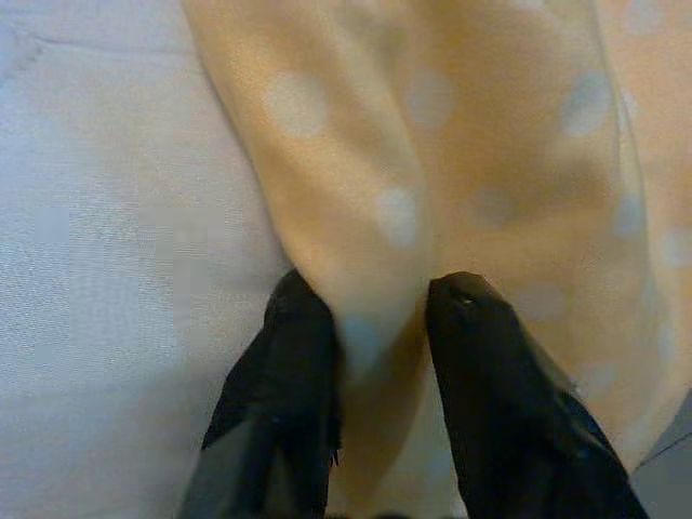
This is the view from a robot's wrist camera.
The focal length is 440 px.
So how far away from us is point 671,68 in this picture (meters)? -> 0.122
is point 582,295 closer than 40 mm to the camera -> Nope
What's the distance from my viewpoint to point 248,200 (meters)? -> 0.099
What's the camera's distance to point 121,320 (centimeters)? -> 9.1
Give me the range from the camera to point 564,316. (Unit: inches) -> 3.8
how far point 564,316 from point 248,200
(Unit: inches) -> 2.9
